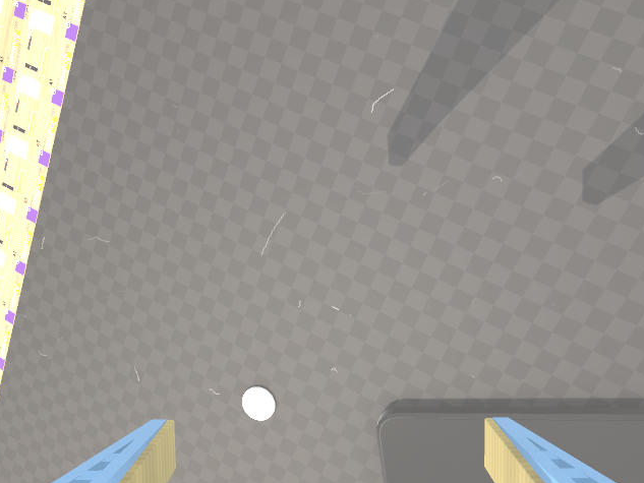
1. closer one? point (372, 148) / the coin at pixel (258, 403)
point (372, 148)
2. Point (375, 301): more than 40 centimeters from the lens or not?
no
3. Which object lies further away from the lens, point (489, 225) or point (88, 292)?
point (88, 292)
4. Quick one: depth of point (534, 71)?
about 17.7 centimeters
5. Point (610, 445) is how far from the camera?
about 18.5 centimeters
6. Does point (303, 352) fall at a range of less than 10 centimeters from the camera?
no
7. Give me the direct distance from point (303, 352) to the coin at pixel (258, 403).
about 3.9 centimeters
